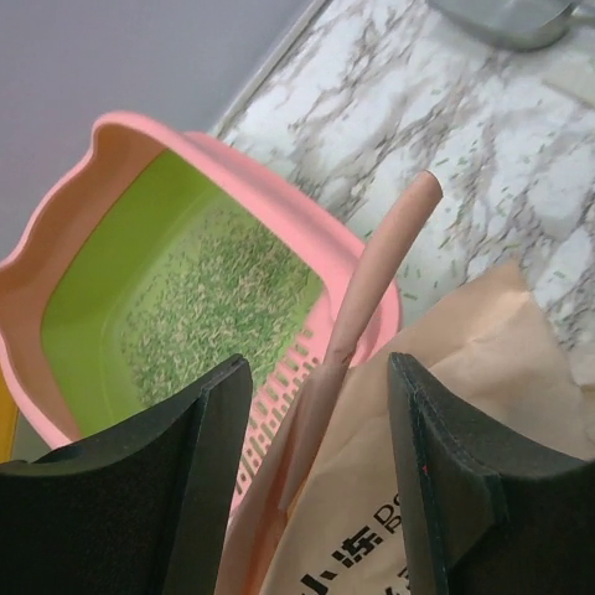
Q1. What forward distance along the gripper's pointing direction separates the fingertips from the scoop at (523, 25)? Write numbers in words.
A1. Thirty-eight centimetres.

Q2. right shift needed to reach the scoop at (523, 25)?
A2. Yes.

